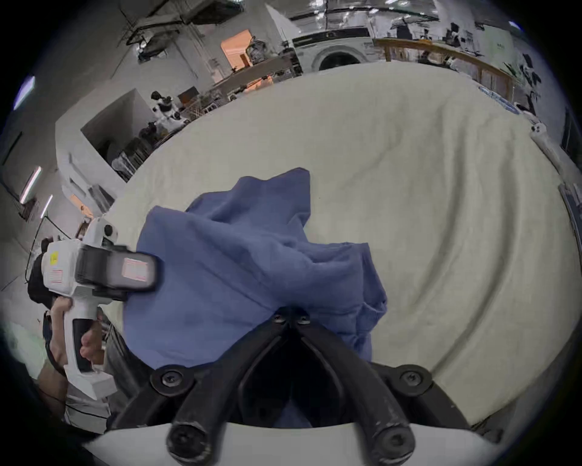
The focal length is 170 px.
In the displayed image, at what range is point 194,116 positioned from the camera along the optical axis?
3370 mm

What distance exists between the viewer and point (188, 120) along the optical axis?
284.1cm

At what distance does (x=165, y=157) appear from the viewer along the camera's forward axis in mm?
532

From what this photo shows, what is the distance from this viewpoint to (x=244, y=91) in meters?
1.54

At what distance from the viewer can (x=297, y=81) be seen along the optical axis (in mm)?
539

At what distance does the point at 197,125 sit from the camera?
0.69 meters
